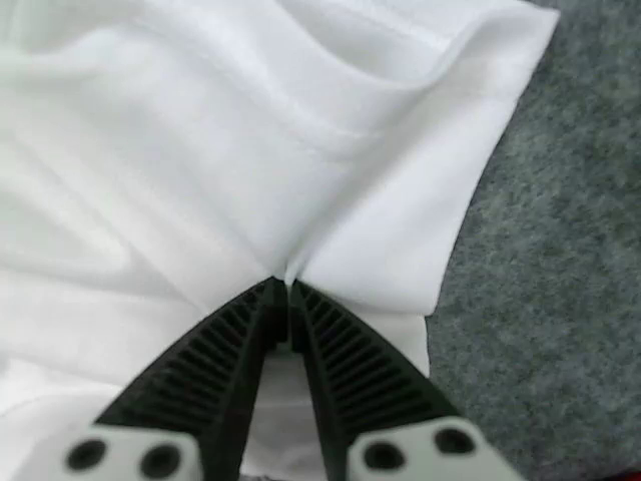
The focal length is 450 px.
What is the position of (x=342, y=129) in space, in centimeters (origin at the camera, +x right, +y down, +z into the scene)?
(0.6, -2.4, 10.3)

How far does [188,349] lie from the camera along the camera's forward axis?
0.323ft

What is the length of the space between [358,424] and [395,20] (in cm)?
8.0

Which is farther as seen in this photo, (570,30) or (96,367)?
(96,367)

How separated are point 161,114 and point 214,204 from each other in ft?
0.079

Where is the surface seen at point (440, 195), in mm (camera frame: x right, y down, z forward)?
(30, -9, 110)

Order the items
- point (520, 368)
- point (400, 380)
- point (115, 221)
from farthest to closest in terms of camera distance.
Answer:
point (520, 368) → point (115, 221) → point (400, 380)

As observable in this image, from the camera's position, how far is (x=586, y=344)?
13.3cm

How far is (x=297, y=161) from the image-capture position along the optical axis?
0.352 feet

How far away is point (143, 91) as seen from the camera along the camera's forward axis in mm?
101

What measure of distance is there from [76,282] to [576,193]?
0.422 feet

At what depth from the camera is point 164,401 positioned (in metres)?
0.086

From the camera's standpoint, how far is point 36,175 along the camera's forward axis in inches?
4.27

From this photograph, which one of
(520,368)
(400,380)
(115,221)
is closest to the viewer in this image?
(400,380)

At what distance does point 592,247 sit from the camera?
0.394ft

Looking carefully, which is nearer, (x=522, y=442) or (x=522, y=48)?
(x=522, y=48)

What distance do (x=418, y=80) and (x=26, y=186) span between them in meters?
0.094

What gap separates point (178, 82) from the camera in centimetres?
10.1

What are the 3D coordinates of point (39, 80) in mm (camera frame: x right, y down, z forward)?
(-60, -33, 99)

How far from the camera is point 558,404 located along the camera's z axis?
14.2cm

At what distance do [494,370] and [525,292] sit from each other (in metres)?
0.027

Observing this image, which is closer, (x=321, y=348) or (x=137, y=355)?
(x=321, y=348)

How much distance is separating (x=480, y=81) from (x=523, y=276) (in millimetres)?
54
